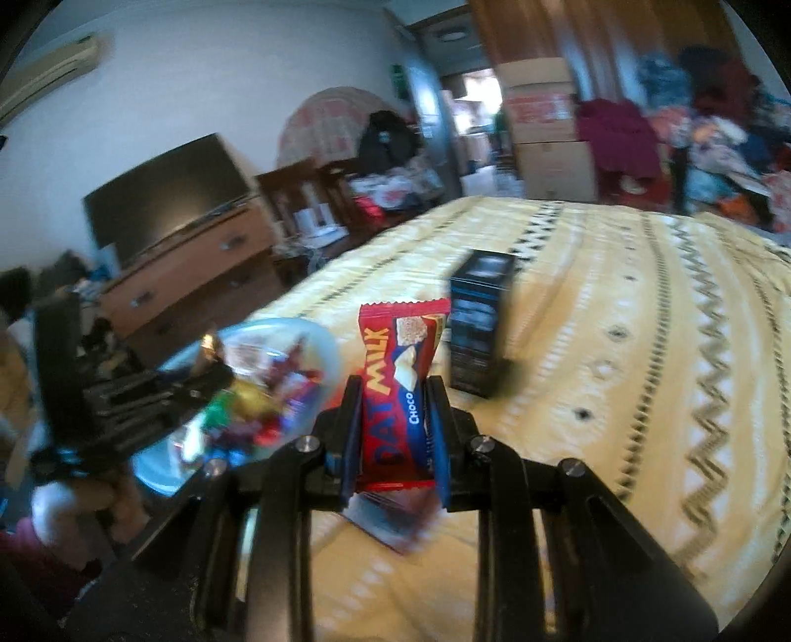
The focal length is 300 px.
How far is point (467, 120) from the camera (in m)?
4.570
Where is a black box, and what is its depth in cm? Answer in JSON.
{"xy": [482, 286], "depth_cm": 32.7}
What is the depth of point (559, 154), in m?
1.240
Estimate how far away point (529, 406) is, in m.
0.365
